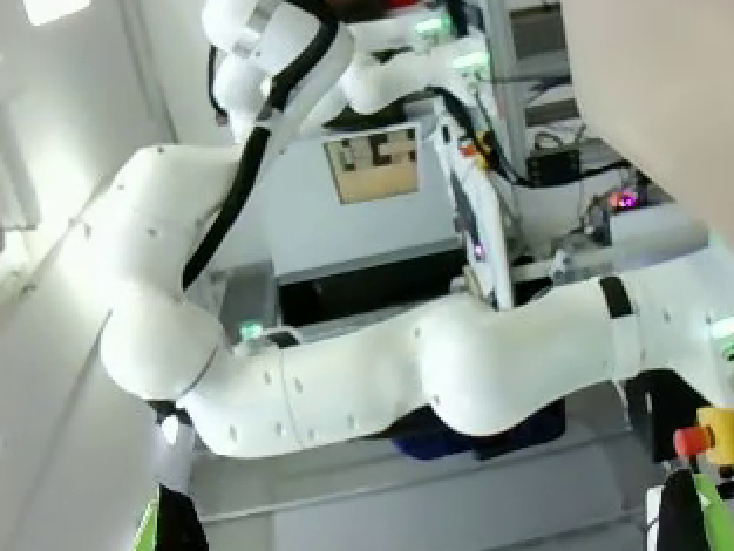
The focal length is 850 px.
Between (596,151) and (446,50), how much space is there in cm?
51.0

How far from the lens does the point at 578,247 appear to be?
2.494m

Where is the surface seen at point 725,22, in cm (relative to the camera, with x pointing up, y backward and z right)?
(17.6, -54.6, 25.0)

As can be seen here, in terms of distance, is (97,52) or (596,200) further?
(97,52)

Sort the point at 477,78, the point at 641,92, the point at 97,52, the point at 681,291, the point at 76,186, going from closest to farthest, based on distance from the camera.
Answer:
the point at 641,92 → the point at 681,291 → the point at 477,78 → the point at 76,186 → the point at 97,52

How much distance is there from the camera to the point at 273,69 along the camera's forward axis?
2.958 feet

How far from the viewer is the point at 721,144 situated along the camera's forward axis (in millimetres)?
612

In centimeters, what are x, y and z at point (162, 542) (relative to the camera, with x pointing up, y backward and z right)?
(-3.9, -11.8, -3.0)

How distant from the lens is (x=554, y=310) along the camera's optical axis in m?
0.827

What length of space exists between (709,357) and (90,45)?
4150 mm

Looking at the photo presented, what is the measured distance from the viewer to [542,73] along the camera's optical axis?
87.60 inches

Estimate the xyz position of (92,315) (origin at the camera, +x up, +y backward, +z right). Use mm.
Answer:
(-186, -3760, -1245)

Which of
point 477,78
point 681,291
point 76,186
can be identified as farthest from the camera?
point 76,186

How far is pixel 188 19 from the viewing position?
5.215 meters

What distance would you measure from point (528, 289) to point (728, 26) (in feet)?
6.868

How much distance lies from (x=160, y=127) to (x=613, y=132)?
15.744ft

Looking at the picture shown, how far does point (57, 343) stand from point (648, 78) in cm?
304.2

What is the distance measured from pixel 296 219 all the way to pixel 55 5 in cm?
226.5

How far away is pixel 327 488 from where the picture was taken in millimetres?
4151

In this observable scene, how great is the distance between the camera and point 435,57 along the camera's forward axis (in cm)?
229.4

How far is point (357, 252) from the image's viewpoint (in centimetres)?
578.2

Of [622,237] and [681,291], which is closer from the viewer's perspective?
[681,291]

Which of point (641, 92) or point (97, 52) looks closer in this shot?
point (641, 92)
